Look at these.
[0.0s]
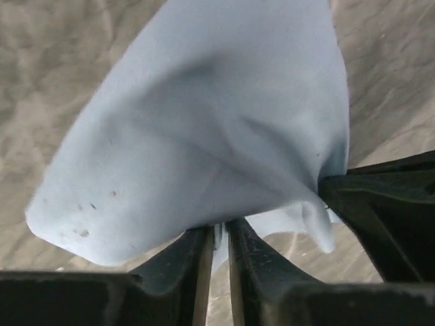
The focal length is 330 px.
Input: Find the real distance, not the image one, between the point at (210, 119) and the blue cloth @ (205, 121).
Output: around 0.1 in
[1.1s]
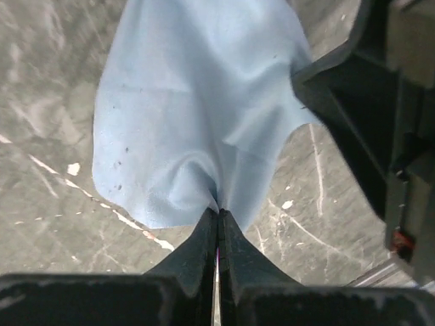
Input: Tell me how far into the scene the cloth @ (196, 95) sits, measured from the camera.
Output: around 6.3 in
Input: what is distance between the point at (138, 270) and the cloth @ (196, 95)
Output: around 5.8 in
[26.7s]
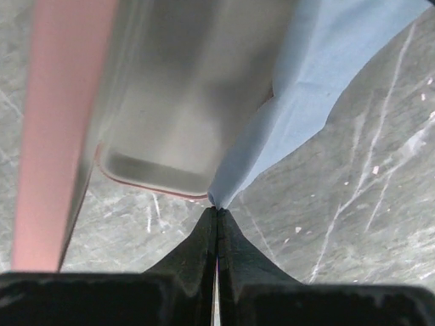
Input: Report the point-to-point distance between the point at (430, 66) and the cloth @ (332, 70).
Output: around 2.6 in
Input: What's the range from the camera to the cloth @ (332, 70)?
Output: around 5.9 in
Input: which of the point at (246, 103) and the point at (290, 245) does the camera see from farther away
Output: the point at (290, 245)
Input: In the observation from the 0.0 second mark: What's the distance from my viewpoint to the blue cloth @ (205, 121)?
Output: around 4.7 in
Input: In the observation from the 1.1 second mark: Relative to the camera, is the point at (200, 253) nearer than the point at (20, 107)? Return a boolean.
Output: true
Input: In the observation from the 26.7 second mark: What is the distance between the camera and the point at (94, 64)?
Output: around 2.7 in
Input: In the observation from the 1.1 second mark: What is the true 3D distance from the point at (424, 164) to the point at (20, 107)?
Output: around 6.6 in
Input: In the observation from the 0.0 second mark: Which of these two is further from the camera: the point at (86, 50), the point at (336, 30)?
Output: the point at (336, 30)
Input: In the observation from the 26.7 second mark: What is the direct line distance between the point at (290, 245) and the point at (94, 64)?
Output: around 8.5 in
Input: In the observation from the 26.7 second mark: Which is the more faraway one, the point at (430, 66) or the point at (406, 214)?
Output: the point at (406, 214)
